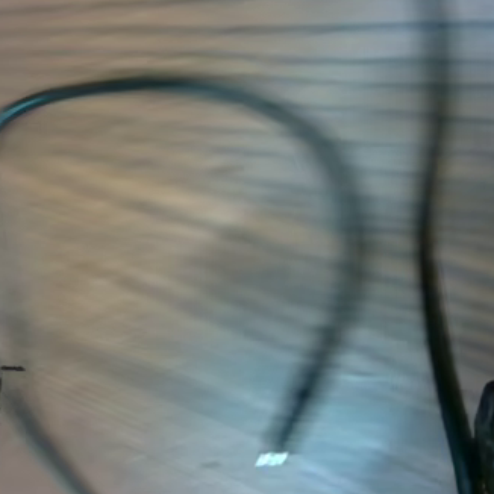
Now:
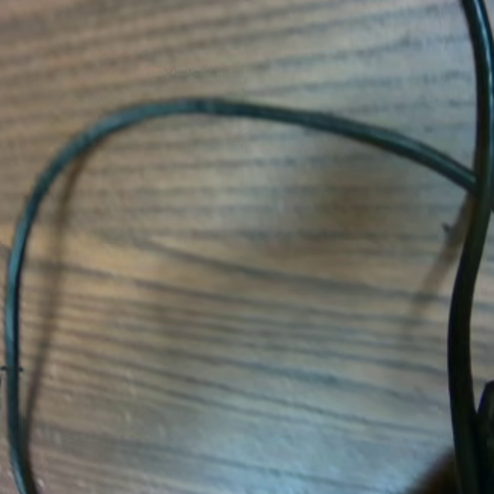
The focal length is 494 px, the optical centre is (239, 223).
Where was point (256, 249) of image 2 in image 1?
[91, 164]
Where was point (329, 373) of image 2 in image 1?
[139, 276]
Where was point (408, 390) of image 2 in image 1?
[195, 298]
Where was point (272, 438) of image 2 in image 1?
[97, 321]
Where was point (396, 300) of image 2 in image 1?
[191, 223]
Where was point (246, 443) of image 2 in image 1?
[79, 322]
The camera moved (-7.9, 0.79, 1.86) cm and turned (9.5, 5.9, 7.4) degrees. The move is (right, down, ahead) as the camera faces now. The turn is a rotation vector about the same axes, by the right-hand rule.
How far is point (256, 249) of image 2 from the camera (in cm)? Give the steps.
Match in image 1: (91, 164)
Lens distortion: small
Corrected for the turn = (91, 164) rotated by (-9.5, -5.9, -7.4) degrees = (33, 269)
Shift in x = 33 - 256 = -223 px
Pixels from centre = 33 - 239 = -206 px
Depth = (focal length · move right - pixels from centre · move ahead) / shift = (494 · (-7.9) - (-206) · 1.86) / (-223) = (-3902.6 - (-383.16)) / (-223) = -3519.44 / (-223) = 15.8 cm
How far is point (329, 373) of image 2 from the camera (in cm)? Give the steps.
Match in image 1: (139, 276)
Lens distortion: small
Corrected for the turn = (139, 276) rotated by (-9.5, -5.9, -7.4) degrees = (94, 380)
Shift in x = 94 - 329 = -235 px
Pixels from centre = 94 - 239 = -145 px
Depth = (focal length · move right - pixels from centre · move ahead) / shift = (494 · (-7.9) - (-145) · 1.86) / (-235) = (-3902.6 - (-269.7)) / (-235) = -3632.9 / (-235) = 15.5 cm
